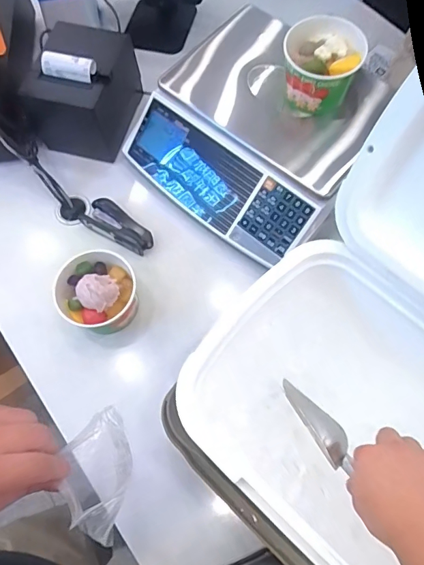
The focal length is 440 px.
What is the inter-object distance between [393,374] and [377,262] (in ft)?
0.564

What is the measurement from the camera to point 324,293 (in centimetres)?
49.4

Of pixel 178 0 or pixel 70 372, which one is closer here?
pixel 70 372

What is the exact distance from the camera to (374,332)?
50.8cm

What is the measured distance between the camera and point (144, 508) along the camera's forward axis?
555mm

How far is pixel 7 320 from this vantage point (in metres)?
0.636

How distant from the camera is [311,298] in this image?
496mm

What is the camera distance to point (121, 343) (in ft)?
2.065

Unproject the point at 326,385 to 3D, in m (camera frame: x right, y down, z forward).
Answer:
(0.138, 0.124, 0.526)

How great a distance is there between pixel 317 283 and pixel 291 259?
0.073 meters

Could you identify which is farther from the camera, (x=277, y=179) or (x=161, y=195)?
(x=161, y=195)

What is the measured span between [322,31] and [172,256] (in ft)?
1.197

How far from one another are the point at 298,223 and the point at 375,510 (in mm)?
355

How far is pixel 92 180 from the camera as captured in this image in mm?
722

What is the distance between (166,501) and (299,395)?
0.737 ft

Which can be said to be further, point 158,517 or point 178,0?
point 178,0

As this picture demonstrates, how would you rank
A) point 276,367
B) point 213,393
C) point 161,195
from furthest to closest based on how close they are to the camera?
point 161,195, point 276,367, point 213,393

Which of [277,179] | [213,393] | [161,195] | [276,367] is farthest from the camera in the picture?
[161,195]

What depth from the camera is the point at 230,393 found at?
481 millimetres

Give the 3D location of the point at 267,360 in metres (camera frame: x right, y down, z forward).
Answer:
(0.065, 0.091, 0.512)

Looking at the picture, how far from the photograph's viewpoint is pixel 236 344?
496mm

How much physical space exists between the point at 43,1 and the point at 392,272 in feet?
2.111

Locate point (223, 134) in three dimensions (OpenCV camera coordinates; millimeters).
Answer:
(17, -205, 605)
